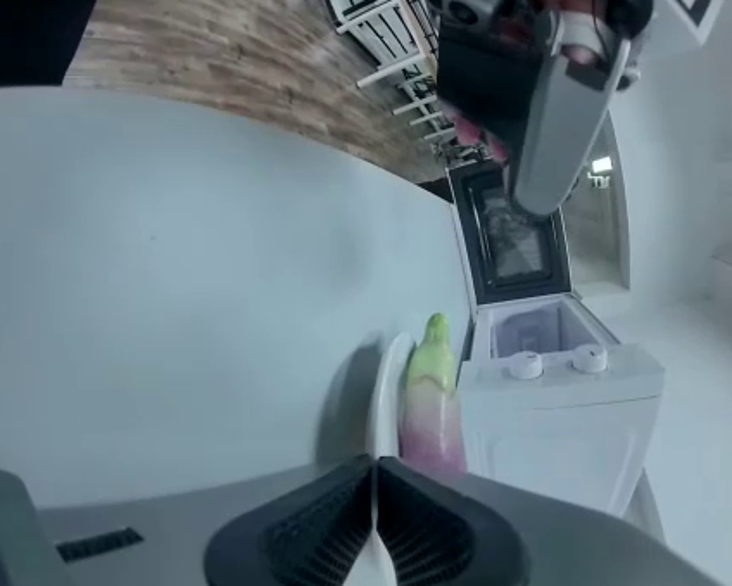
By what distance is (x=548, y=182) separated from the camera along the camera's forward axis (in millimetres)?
106

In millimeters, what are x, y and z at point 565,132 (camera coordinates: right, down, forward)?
(87, -76, 92)

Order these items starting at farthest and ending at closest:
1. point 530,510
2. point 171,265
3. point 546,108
point 546,108, point 171,265, point 530,510

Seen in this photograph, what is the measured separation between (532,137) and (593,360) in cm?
24.8

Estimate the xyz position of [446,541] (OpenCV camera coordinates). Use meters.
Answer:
(0.022, 0.070, 0.052)

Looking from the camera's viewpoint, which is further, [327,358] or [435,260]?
[435,260]

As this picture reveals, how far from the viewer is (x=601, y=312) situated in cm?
203.7

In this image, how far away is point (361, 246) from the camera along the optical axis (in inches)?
7.05

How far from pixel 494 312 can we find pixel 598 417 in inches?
16.61

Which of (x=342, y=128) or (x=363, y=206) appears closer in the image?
(x=363, y=206)

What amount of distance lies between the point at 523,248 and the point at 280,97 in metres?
1.563

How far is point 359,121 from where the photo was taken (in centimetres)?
225.3

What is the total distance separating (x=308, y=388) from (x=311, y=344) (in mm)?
20

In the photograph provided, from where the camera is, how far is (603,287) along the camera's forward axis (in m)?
2.160

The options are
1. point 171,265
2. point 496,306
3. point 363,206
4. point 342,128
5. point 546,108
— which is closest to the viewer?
point 171,265

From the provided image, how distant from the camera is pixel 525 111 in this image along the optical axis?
11.3 centimetres

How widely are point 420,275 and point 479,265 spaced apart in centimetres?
39.9

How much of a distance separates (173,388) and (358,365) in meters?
0.103

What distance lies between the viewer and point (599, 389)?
7.79 inches

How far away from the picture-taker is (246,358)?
87 millimetres

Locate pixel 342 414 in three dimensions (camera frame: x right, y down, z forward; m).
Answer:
(-0.013, 0.064, 0.128)

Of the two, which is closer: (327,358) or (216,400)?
(216,400)

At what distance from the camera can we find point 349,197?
0.176m
